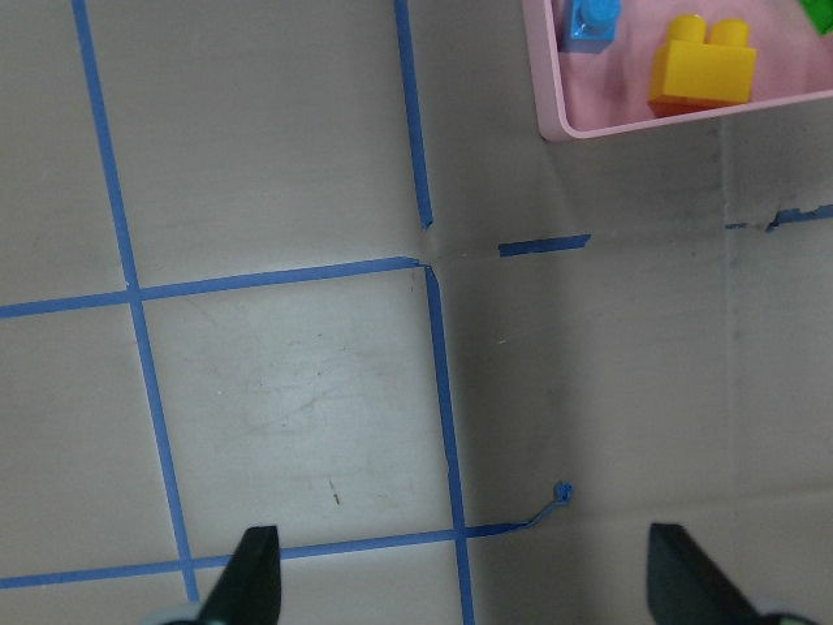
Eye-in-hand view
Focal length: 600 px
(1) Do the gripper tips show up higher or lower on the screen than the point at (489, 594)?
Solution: Higher
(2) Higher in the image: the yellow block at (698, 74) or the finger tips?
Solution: The yellow block at (698, 74)
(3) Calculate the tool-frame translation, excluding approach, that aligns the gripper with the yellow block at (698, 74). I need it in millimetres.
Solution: Right: 185 millimetres, up: 197 millimetres
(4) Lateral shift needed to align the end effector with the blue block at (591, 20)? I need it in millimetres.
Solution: Right: 100 millimetres
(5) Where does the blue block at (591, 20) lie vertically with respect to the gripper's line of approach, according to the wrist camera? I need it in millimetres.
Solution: Up: 226 millimetres
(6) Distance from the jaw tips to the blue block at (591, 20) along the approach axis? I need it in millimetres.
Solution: 272 millimetres
